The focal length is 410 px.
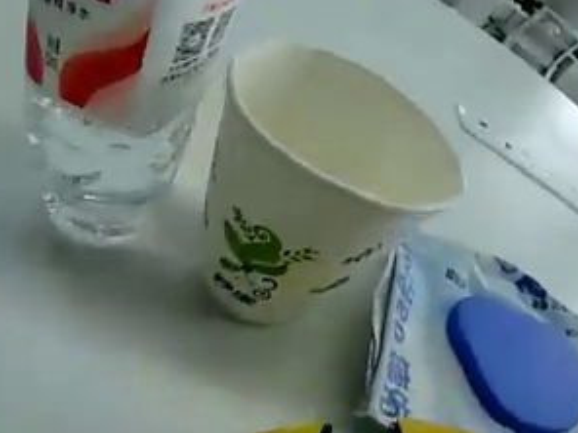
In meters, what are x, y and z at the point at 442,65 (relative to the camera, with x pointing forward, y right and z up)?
(0.443, 0.175, 0.183)

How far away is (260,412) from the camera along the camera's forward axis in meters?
0.127

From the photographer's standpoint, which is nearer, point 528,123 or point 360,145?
point 360,145

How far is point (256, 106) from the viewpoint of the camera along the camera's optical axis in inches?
4.87

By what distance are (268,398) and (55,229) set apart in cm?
10.0

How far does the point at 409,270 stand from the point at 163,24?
5.53 inches

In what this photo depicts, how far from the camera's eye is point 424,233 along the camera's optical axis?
0.216 metres

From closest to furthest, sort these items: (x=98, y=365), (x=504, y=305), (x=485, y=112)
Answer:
(x=98, y=365) → (x=504, y=305) → (x=485, y=112)

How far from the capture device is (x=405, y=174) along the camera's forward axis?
0.129 m

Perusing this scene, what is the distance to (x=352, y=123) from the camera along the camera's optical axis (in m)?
0.136

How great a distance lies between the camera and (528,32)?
8.279 feet

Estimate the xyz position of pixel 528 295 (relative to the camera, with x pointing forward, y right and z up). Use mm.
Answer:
(214, 142, -47)

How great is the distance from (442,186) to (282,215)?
0.161ft

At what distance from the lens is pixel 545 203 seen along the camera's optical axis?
331mm

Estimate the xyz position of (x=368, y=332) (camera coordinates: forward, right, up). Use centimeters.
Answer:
(16.5, 3.2, -4.9)

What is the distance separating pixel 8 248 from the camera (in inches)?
4.95

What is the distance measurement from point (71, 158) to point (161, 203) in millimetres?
57

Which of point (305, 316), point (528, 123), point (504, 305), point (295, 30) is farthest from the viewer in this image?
point (528, 123)

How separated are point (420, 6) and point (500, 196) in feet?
1.592

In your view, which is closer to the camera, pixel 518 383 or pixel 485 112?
pixel 518 383

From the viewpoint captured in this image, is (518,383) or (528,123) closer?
(518,383)

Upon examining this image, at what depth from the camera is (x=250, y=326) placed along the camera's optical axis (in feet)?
0.484

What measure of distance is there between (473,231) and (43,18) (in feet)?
0.824
